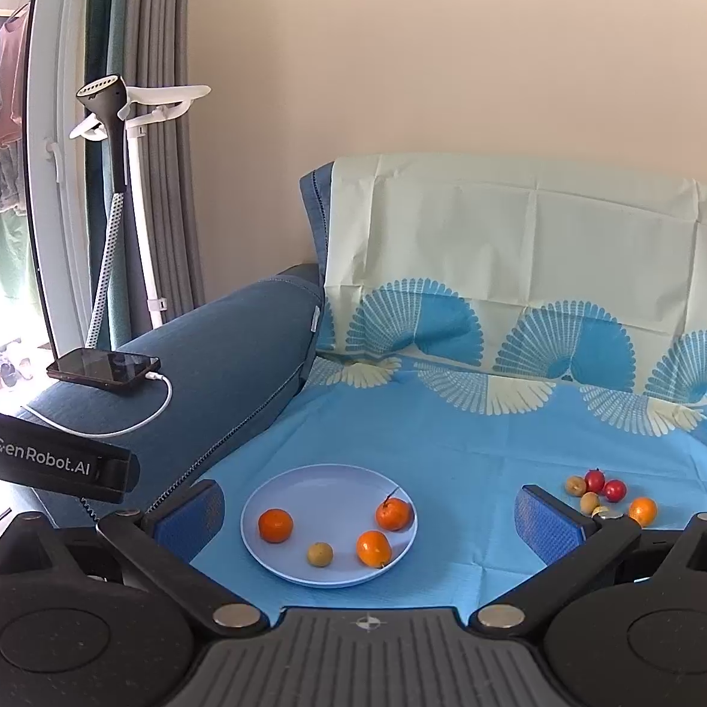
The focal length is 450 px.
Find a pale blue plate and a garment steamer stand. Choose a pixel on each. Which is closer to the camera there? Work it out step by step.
Pale blue plate: pixel (316, 489), depth ~ 55.4 cm
Garment steamer stand: pixel (124, 177), depth ~ 76.9 cm
Compare the depths: 55.4 < 76.9
Closer: pale blue plate
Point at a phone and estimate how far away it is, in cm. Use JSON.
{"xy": [103, 367], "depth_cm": 49.4}
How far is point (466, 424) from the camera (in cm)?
70.8
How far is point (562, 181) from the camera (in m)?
0.71
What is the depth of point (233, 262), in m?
1.18
